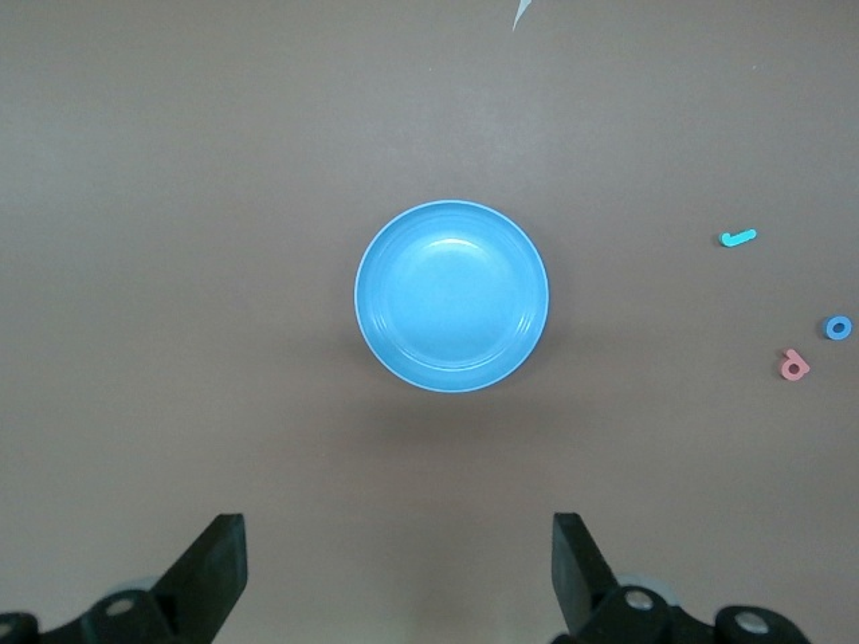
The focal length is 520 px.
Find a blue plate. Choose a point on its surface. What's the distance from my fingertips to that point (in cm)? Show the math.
Where the fingertips would meet: pixel (401, 524), depth ~ 16.4 cm
Blue plate: pixel (451, 285), depth ~ 54.6 cm
Forward = object depth - fingertip depth = 54.6 - 16.4 = 38.2 cm
Right of the fingertips ~ 2.9 cm
Down from the fingertips ~ -10.7 cm
Straight-line distance = sqrt(forward**2 + right**2 + down**2) = sqrt(38.2**2 + 2.9**2 + (-10.7)**2) = 39.8 cm
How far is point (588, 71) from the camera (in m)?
0.501
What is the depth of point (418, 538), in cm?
61.3
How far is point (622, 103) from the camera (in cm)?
50.4
